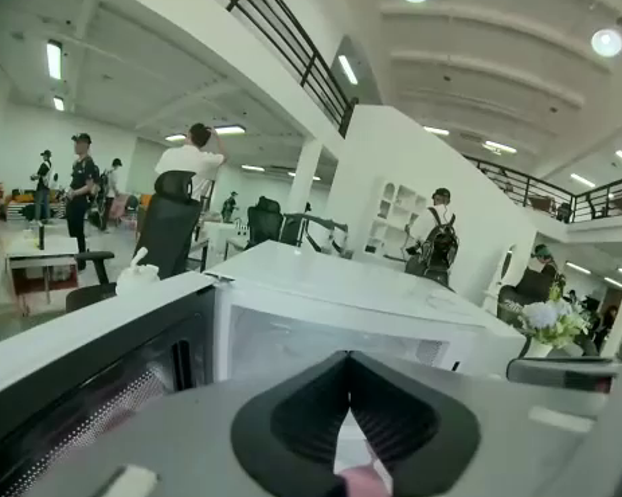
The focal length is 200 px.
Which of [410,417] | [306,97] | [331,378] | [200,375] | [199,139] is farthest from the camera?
[306,97]

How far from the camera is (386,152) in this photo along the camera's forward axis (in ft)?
11.578

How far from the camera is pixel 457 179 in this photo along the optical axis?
318.7 centimetres

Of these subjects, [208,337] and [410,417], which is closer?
[410,417]

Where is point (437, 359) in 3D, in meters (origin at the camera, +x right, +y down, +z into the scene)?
(0.175, 0.161, 0.230)

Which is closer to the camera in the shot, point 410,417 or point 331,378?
point 410,417

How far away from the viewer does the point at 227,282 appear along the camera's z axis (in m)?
0.206

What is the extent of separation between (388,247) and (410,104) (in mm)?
4397

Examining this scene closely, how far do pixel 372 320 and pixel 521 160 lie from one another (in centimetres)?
671.4

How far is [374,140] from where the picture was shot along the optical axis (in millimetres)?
3635

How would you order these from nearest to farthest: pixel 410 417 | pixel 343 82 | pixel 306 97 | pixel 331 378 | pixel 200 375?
pixel 410 417
pixel 331 378
pixel 200 375
pixel 306 97
pixel 343 82

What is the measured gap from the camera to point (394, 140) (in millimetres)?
3503

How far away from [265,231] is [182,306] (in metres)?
2.506

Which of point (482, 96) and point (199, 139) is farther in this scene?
point (482, 96)

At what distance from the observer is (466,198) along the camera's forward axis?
10.411ft

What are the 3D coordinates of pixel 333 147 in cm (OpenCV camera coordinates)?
(39.8, -201.9, 380.8)

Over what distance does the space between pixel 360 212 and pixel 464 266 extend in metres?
2.247

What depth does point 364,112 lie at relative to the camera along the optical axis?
379.0 centimetres

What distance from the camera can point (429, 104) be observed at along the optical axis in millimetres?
4333

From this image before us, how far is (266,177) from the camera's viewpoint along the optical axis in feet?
16.349

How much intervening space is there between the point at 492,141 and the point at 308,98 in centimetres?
493.5

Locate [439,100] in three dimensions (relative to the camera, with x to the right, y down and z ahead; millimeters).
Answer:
(3318, -4203, 4172)

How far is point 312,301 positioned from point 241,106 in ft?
11.819
